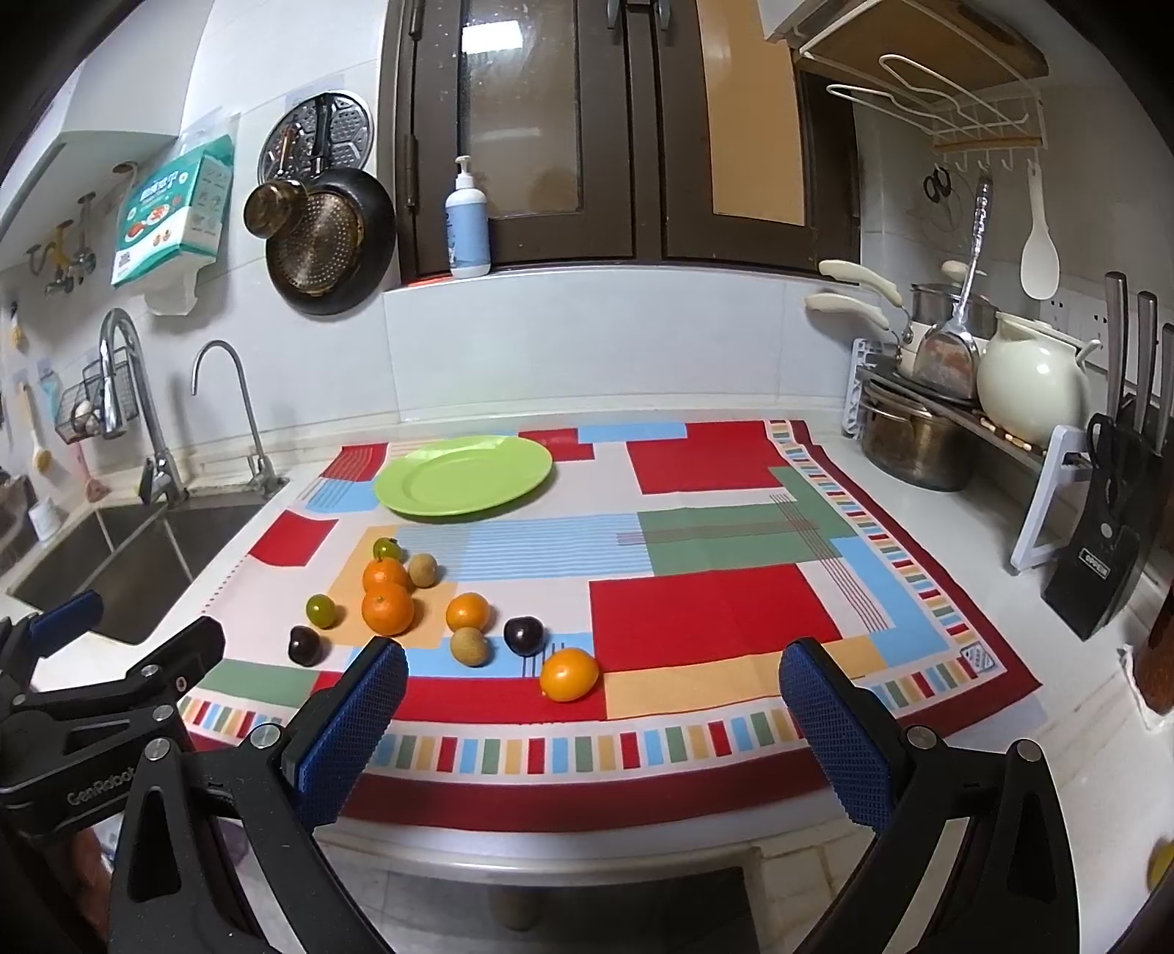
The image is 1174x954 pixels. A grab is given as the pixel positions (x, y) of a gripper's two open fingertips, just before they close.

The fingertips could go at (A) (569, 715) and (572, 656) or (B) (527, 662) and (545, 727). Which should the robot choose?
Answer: A

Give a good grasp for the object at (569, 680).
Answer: [[524, 681], [618, 684]]

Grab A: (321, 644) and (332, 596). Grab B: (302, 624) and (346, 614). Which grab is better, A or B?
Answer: B

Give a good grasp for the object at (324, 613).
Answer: [[296, 630], [354, 608]]

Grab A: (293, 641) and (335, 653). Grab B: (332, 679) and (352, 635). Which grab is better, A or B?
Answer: A

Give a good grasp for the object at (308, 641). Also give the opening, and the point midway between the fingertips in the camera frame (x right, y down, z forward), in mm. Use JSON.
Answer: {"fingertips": [[280, 669], [335, 638]], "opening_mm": 53, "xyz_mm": [-217, 113, 279]}

